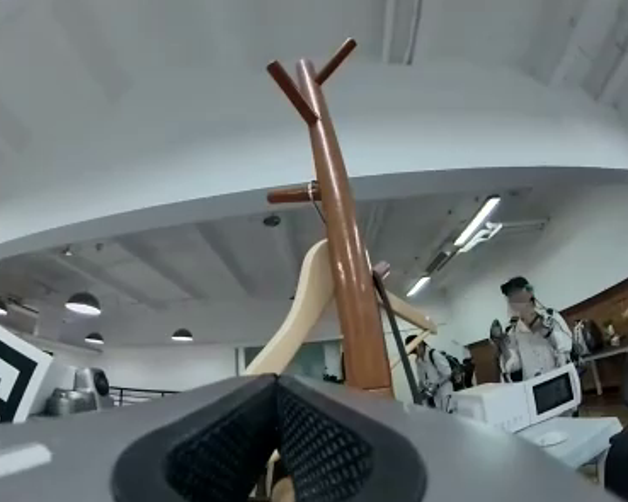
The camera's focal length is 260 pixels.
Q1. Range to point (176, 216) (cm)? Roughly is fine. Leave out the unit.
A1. 140

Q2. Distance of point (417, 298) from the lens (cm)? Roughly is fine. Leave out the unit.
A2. 580

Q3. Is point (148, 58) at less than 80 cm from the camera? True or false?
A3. False.

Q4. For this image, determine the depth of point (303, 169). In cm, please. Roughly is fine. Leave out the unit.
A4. 135

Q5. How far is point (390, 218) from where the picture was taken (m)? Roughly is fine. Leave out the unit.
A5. 3.68

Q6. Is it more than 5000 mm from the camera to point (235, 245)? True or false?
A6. False.

